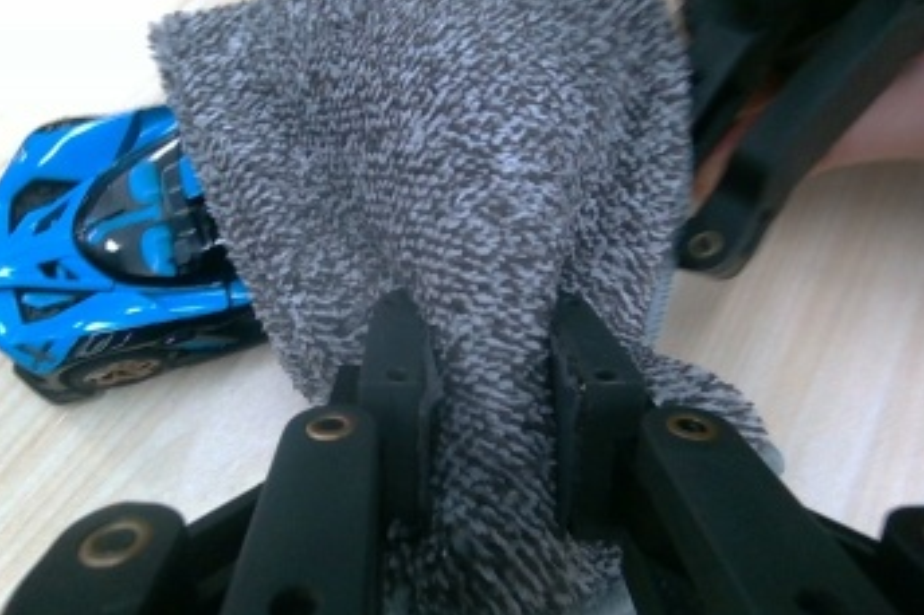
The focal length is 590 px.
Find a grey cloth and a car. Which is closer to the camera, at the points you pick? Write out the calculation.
Grey cloth: at (436, 119), depth: about 9.2 cm
Car: at (106, 294), depth: about 13.5 cm
Depths: 9.2 < 13.5
Answer: grey cloth
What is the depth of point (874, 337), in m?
0.167
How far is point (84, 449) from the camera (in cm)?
14.5
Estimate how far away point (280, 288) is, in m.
0.102
